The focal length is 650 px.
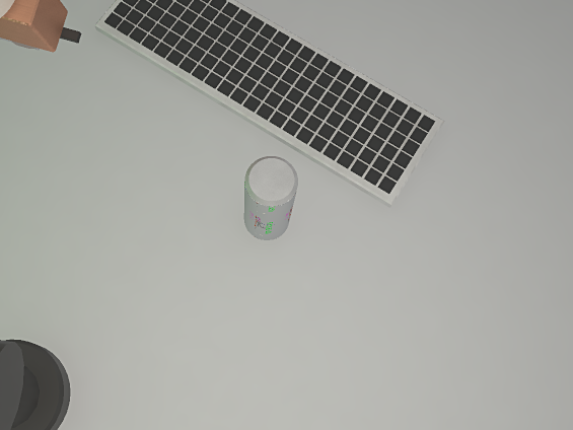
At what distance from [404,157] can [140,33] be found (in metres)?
0.360

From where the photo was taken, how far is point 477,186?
802 millimetres

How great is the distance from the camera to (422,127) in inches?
31.59

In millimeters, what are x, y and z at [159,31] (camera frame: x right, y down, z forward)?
(-159, -229, 819)

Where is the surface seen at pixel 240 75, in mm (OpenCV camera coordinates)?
(-56, -171, 808)

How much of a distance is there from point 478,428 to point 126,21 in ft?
2.087

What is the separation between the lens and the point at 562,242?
78.7cm

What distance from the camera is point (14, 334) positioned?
2.334 feet

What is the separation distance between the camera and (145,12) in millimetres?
827

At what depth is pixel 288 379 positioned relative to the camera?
717 mm

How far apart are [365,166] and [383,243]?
9.4 centimetres

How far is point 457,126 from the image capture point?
32.47 inches

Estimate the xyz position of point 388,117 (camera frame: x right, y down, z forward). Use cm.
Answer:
(12.4, -11.8, 80.4)

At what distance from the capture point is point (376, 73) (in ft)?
2.756

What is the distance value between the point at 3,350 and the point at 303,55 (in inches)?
19.78

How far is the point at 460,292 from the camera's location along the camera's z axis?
0.761 m
